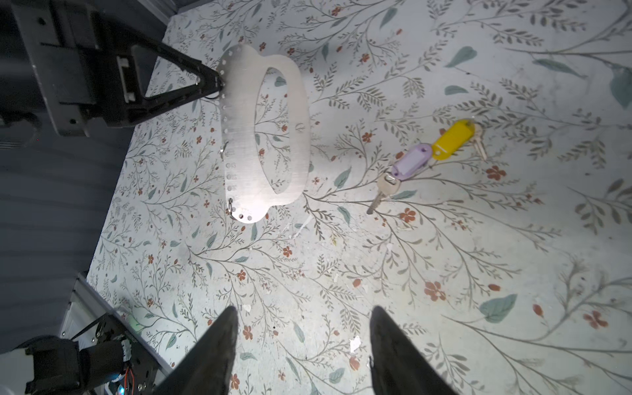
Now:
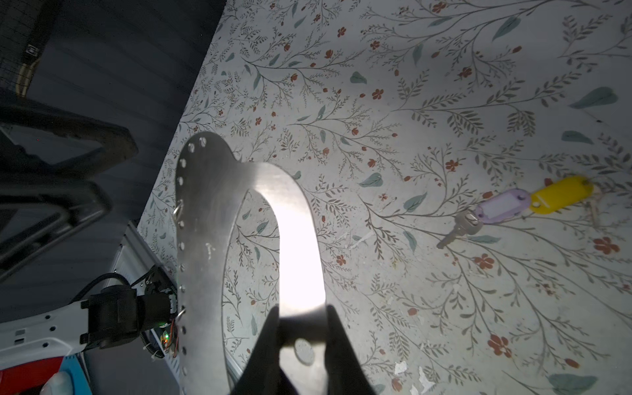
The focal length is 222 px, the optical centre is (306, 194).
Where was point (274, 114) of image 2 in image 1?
[212, 129]
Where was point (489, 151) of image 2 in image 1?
[393, 117]
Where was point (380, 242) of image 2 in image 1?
[319, 223]
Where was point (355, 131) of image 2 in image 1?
[284, 128]
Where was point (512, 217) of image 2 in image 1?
[421, 169]
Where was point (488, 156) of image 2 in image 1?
[394, 121]
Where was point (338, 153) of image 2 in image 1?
[272, 151]
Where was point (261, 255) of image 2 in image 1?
[213, 269]
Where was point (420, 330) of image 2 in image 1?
[366, 298]
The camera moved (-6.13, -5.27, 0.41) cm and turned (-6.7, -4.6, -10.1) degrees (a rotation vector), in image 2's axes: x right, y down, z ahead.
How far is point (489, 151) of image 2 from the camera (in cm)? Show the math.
Match in image 1: (393, 117)
Lens distortion: small
With the camera's turn undone = (393, 117) rotated by (6.7, 4.6, 10.1) degrees = (435, 103)
Disparity in x = 435 − 489 = -54 px
Pixels from centre = 435 − 306 = 129 px
Depth = (focal length × move right − pixels from centre × move ahead) / disparity = (222 × (-6.13) − 129 × 0.41) / (-54) = (-1360.86 − 52.89) / (-54) = -1413.75 / (-54) = 26.2 cm
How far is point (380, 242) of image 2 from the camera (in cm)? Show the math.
Match in image 1: (319, 223)
Lens distortion: small
With the camera's turn undone = (319, 223) rotated by (6.7, 4.6, 10.1) degrees = (334, 200)
Disparity in x = 334 − 380 = -46 px
Pixels from centre = 334 − 306 = 28 px
Depth = (focal length × move right − pixels from centre × move ahead) / disparity = (222 × (-6.13) − 28 × 0.41) / (-46) = (-1360.86 − 11.48) / (-46) = -1372.34 / (-46) = 29.8 cm
